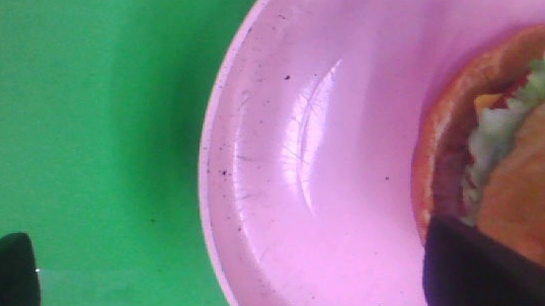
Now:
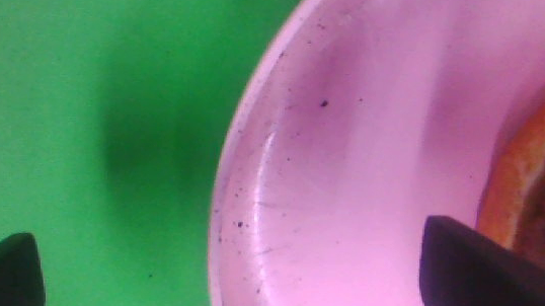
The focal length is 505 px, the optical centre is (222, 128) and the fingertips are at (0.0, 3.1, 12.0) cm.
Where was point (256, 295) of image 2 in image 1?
[238, 232]
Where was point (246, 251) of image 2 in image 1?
[229, 195]
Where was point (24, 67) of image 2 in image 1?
[55, 50]
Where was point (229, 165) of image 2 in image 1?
[214, 123]
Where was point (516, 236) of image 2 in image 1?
[433, 172]
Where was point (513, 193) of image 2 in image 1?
[430, 139]
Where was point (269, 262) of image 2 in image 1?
[248, 206]
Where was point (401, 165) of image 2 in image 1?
[349, 125]
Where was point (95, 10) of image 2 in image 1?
[110, 4]
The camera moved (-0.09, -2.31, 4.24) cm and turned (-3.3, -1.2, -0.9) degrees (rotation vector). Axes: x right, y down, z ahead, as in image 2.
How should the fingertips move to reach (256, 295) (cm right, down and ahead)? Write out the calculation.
Match in image 1: (238, 232)
Lens distortion: small
With the camera's turn undone = (238, 232) rotated by (3.3, 1.2, 0.9) degrees = (247, 202)
Shift in y = 202 − 295 = -93 px
Pixels from centre = 202 − 128 = 74 px
Depth = (focal length × move down − pixels from centre × move ahead) / shift = (505 × (-2.31) − 74 × 4.24) / (-93) = (-1166.55 − 313.76) / (-93) = -1480.31 / (-93) = 15.9 cm
Right of the camera = (x − centre x) × depth / focal length = (256 − 222) × 15.9 / 505 = 1.1 cm
Down from the camera = (y − centre y) × depth / focal length = (295 − 128) × 15.9 / 505 = 5.3 cm
Offset = (right, down, depth) − fingertips = (1.1, 5.3, 15.9) − (0.0, 3.1, 12.0) = (1.1, 2.2, 3.9) cm
Would closing now pinch that exact spot? no
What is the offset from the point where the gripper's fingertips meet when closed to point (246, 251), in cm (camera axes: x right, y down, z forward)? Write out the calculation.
Match in image 1: (229, 195)
Lens distortion: small
With the camera's turn undone = (229, 195) rotated by (3.3, 1.2, 0.9) degrees = (239, 166)
Shift in y = 166 − 251 = -85 px
Pixels from centre = 166 − 128 = 38 px
Depth = (focal length × move down − pixels from centre × move ahead) / shift = (505 × (-2.31) − 38 × 4.24) / (-85) = (-1166.55 − 161.12) / (-85) = -1327.67 / (-85) = 15.6 cm
Right of the camera = (x − centre x) × depth / focal length = (246 − 222) × 15.6 / 505 = 0.7 cm
Down from the camera = (y − centre y) × depth / focal length = (251 − 128) × 15.6 / 505 = 3.8 cm
Offset = (right, down, depth) − fingertips = (0.7, 3.8, 15.6) − (0.0, 3.1, 12.0) = (0.7, 0.7, 3.6) cm
Would closing now pinch that exact spot? no
